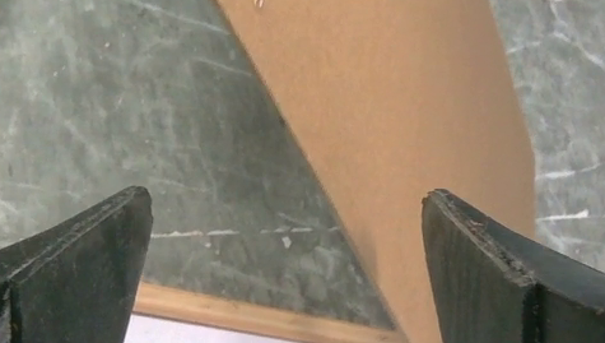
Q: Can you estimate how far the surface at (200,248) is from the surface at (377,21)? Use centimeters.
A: 26.6 cm
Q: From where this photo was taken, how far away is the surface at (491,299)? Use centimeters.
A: 9.6 cm
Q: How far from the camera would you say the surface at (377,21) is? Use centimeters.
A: 20.4 cm
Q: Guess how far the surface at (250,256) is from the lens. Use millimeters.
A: 429 mm
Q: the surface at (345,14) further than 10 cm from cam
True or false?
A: True
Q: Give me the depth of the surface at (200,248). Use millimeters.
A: 420 mm
